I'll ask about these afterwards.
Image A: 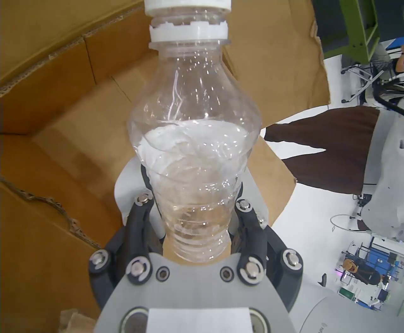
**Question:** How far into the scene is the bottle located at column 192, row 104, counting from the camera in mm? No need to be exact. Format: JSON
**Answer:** {"result_mm": 65}

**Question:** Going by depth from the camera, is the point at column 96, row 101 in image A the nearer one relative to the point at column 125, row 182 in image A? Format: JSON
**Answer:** {"result": false}

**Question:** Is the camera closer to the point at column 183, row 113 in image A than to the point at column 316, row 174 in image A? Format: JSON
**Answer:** {"result": true}

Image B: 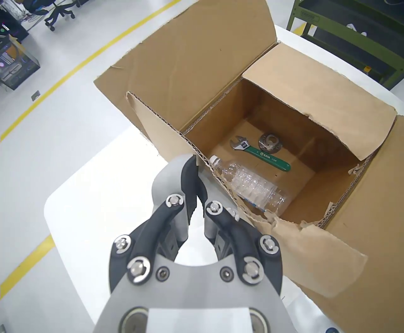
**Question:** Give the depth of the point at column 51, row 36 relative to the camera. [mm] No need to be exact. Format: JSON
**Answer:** {"result_mm": 1974}

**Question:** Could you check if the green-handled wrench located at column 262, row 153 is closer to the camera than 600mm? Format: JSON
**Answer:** {"result": true}

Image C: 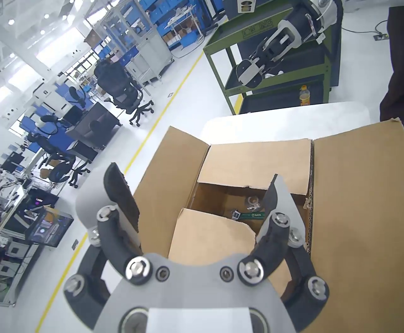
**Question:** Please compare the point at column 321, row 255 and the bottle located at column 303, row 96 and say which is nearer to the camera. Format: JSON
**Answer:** {"result": "point at column 321, row 255"}

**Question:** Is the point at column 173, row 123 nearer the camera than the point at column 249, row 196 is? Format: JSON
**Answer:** {"result": false}

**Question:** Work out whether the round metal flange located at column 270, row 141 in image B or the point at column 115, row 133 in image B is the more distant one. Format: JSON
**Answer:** {"result": "point at column 115, row 133 in image B"}

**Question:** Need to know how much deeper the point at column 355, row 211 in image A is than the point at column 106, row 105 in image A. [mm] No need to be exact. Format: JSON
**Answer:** {"result_mm": 3003}

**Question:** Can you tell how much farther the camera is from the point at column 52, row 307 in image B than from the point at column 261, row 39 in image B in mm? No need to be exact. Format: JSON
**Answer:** {"result_mm": 676}

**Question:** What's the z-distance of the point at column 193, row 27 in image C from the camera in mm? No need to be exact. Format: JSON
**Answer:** {"result_mm": 3920}

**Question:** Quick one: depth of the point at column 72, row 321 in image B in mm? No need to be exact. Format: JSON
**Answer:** {"result_mm": 885}

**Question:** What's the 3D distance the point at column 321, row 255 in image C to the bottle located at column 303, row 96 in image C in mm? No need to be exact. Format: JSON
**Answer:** {"result_mm": 1172}

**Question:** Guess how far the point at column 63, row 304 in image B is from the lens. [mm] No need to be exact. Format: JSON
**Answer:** {"result_mm": 926}

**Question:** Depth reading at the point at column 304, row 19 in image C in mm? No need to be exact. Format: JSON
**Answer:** {"result_mm": 214}

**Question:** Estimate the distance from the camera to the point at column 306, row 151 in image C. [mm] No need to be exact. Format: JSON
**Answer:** {"result_mm": 271}

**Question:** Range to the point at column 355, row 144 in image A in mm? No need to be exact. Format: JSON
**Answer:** {"result_mm": 529}

